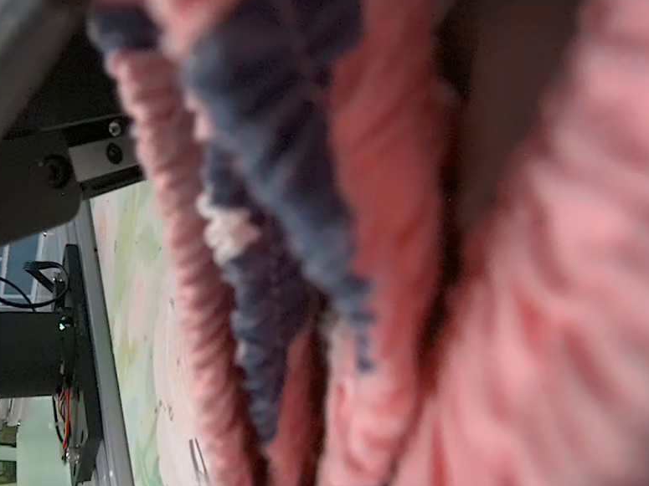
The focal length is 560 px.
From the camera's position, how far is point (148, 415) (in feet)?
0.914

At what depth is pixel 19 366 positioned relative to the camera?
1.361ft

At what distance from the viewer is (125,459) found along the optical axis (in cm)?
31.4

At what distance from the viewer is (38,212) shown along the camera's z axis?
0.384ft
